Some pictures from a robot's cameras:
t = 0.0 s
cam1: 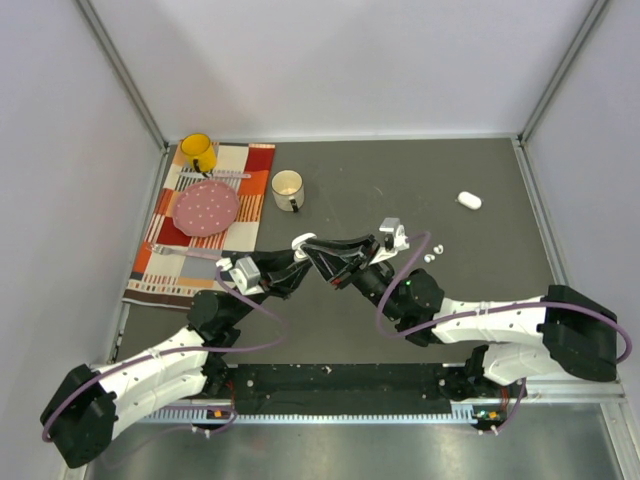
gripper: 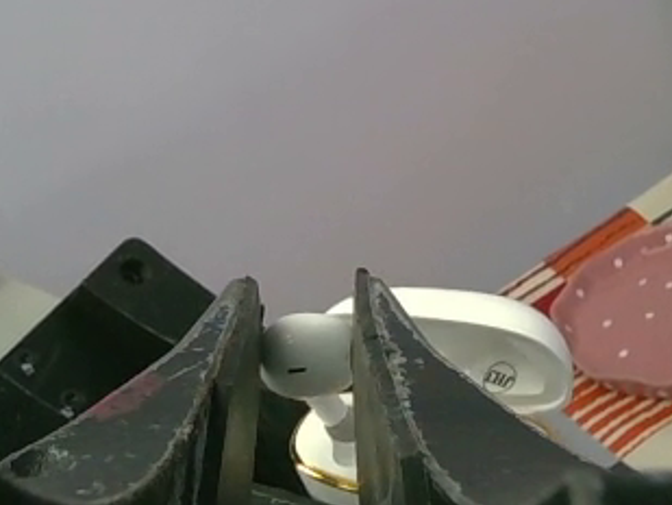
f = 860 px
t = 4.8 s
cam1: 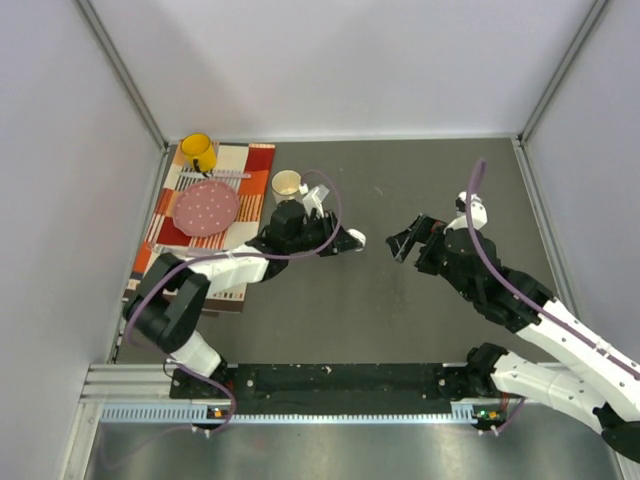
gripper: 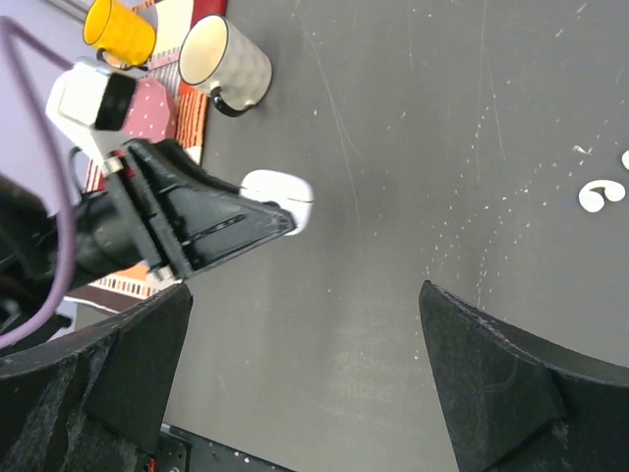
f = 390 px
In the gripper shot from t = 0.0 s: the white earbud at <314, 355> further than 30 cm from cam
Nope.
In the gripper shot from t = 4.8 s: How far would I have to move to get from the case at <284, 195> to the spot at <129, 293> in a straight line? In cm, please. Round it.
45 cm.
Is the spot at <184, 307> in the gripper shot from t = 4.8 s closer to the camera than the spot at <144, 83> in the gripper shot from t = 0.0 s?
Yep.
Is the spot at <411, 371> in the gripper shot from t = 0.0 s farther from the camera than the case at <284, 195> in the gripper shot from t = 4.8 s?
Nope.
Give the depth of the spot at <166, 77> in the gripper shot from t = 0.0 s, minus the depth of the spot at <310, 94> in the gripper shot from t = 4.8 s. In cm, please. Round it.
19 cm.
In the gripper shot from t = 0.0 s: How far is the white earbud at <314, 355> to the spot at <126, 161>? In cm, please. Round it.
54 cm.
